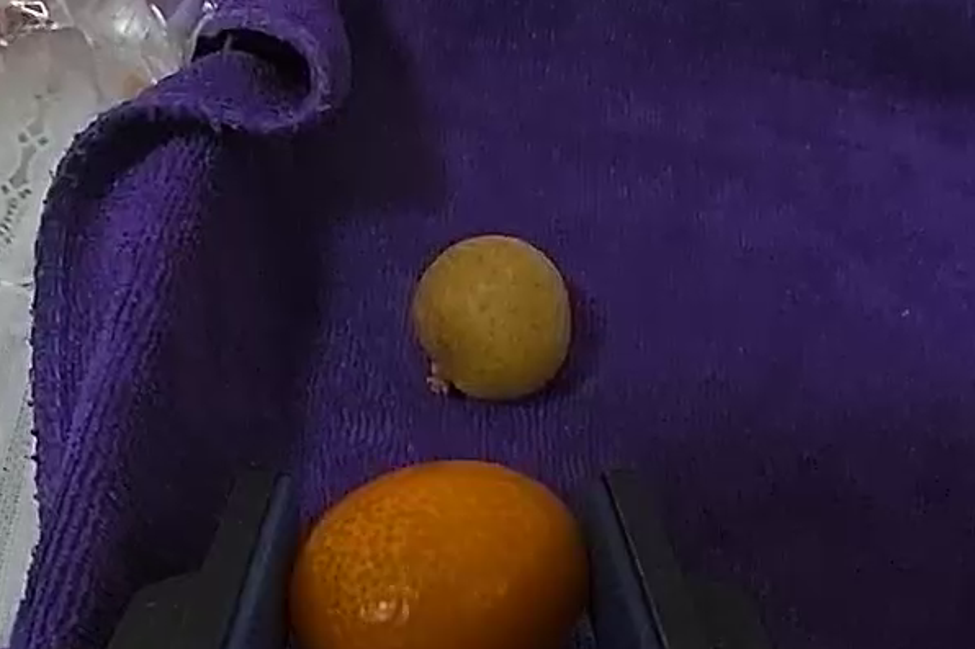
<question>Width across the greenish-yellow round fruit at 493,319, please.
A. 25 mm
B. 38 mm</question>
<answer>A.</answer>
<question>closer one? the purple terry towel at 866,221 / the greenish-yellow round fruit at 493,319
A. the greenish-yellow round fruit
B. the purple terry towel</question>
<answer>A.</answer>
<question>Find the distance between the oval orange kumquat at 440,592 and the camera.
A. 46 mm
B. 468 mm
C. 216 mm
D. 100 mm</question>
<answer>D.</answer>
